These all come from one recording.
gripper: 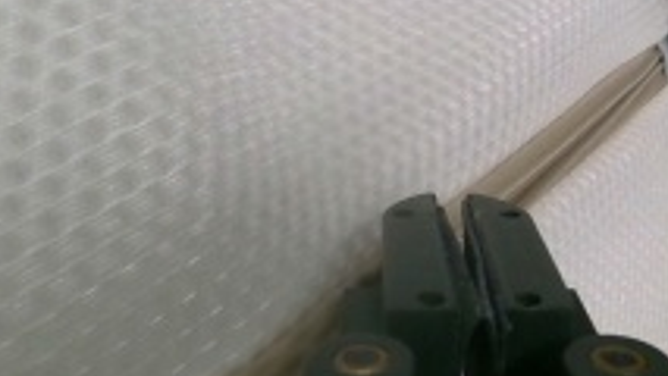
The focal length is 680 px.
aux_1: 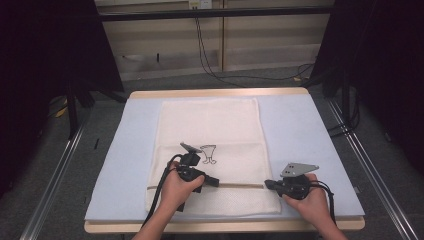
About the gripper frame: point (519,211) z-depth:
10 cm
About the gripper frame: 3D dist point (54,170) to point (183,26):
3 cm
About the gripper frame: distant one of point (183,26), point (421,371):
point (183,26)
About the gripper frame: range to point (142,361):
9 cm
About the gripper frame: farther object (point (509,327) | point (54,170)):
point (54,170)
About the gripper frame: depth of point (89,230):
10 cm
